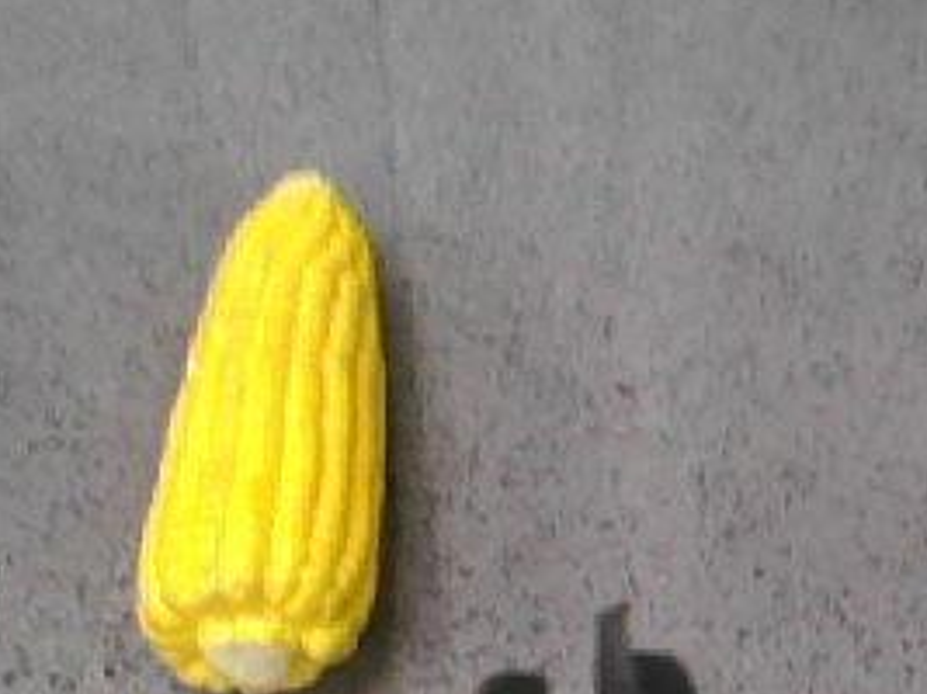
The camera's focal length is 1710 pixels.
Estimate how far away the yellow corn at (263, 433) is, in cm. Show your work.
Physical size ≈ 4.9 cm
Opposite edges: (169, 428), (384, 441)
Apparent size = √((384 - 169)² + (441 - 428)²) = 215 px
Distance from the camera = focal length × physical size / apparent size = 1710 × 4.9 / 215 = 39.0 cm
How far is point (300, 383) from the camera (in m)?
0.40
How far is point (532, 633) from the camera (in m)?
0.40
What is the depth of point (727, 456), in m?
0.44
